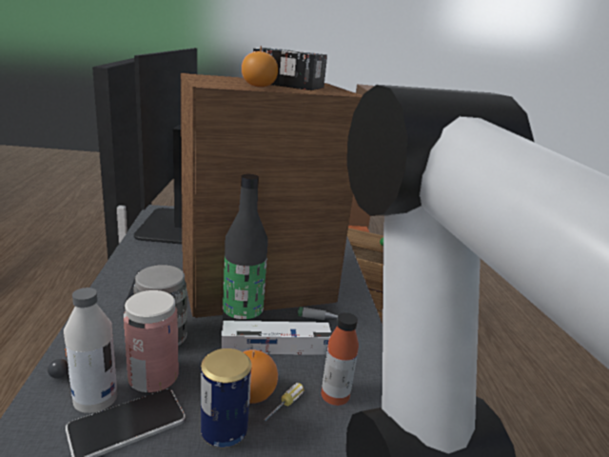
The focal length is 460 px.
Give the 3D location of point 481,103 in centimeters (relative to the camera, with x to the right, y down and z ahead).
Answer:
(13.3, -9.5, 34.6)

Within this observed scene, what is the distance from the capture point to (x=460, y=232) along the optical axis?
11.61 inches

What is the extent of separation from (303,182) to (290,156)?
2.23 inches

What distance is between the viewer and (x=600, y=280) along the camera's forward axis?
0.198 meters

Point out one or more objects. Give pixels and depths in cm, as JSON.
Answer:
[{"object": "screwdriver", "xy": [289, 397], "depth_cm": 70.3}, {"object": "phone", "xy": [124, 424], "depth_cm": 63.8}, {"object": "bottle", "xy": [245, 258], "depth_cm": 79.2}, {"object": "ball", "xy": [57, 367], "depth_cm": 70.2}]

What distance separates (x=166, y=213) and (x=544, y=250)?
1230 millimetres

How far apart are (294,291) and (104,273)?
0.430m

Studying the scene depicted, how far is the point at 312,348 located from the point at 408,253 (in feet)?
1.681

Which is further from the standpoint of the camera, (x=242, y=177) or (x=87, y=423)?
(x=242, y=177)

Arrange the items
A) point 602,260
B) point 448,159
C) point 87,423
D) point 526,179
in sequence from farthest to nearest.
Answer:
point 87,423 > point 448,159 > point 526,179 > point 602,260

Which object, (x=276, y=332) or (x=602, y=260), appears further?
(x=276, y=332)

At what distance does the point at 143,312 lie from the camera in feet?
2.148

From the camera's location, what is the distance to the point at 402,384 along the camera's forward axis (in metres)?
0.368

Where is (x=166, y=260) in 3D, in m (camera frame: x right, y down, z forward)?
(-0.331, 0.077, 1.100)

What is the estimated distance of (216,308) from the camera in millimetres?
904

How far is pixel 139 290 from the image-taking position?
2.490 feet

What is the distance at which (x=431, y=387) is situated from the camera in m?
0.357

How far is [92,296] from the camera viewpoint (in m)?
0.612
